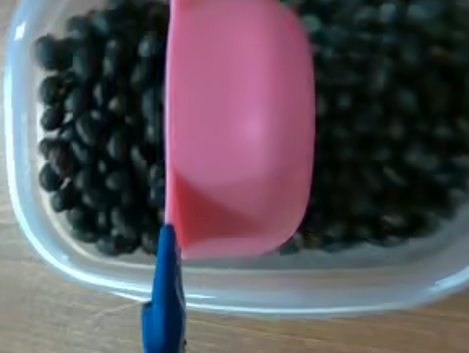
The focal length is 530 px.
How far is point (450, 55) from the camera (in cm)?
15.7
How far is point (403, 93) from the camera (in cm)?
16.6
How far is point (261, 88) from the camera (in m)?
0.126
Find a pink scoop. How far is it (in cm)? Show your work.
Pixel: (238, 63)
Edge pixels: (165, 124), (314, 124)
Size in pixels = 314 - 165 = 149 px
Actual size ~ 3.7 cm
Distance from the camera = focal length * actual size / size in pixels = 530 * 3.7 / 149 = 13.2 cm
